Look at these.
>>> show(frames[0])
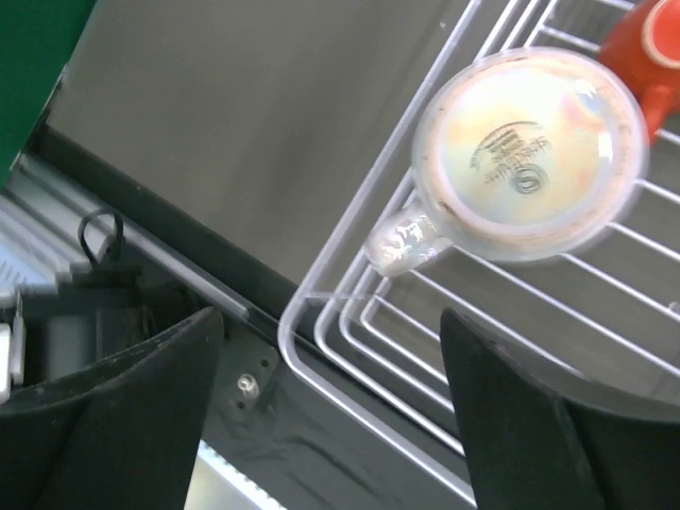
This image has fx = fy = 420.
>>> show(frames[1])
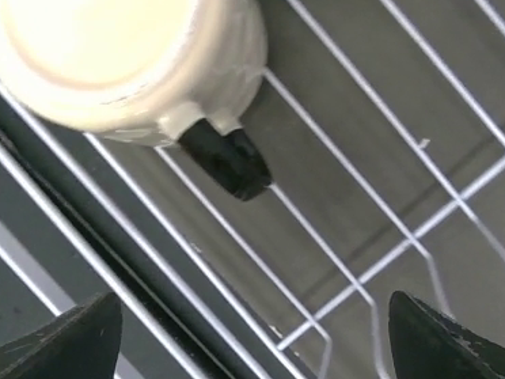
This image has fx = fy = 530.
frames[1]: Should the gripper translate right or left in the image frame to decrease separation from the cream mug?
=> Left.
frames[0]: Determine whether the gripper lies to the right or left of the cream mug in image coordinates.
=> Left.
